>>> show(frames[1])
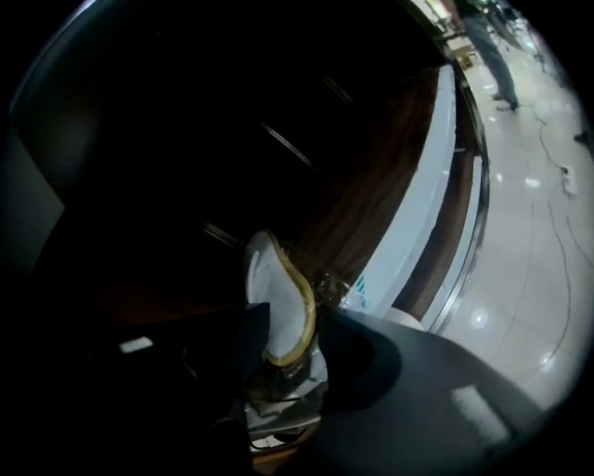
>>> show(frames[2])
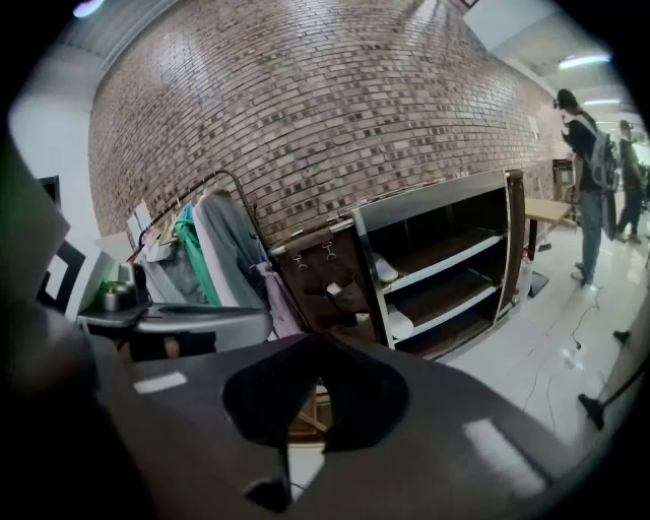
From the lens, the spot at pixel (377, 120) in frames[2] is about 740 millimetres away.
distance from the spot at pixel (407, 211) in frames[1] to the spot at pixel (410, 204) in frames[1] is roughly 6 millimetres
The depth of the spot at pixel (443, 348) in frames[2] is 694 millimetres.
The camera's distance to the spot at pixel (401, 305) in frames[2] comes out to 788 millimetres.
